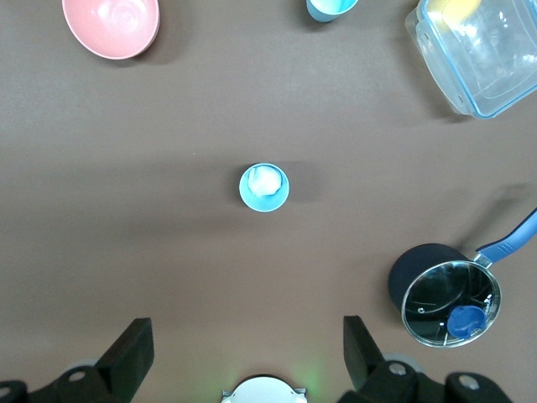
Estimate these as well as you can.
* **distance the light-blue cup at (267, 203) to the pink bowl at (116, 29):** 0.36 m.
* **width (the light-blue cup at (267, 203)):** 0.08 m.
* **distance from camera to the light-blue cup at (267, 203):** 0.54 m.
